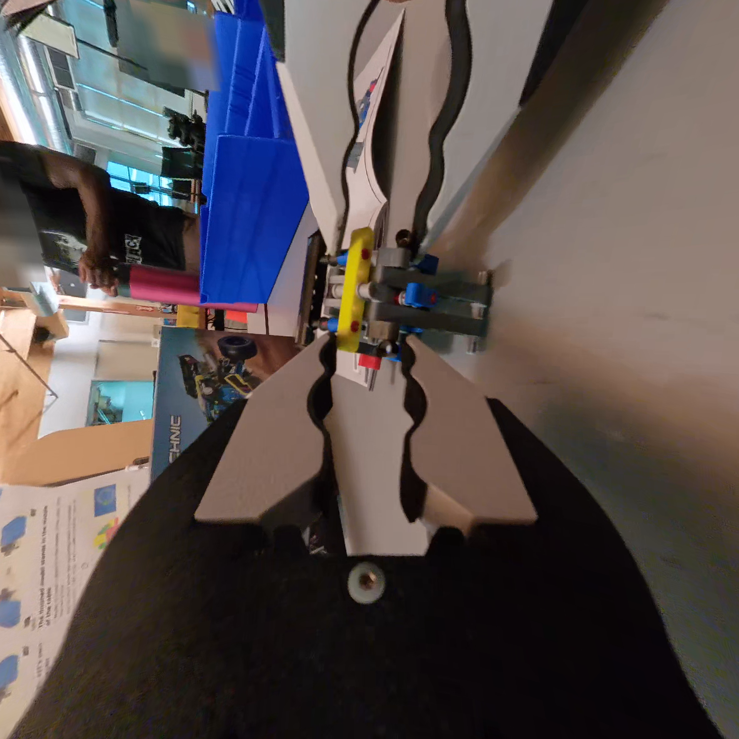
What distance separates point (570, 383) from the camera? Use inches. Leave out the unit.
4.6
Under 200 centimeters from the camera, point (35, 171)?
yes
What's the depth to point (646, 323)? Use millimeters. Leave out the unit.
98
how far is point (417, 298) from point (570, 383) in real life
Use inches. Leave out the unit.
2.6
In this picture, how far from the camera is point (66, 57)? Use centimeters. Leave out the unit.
446.8
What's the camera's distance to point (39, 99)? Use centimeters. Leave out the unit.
428.6
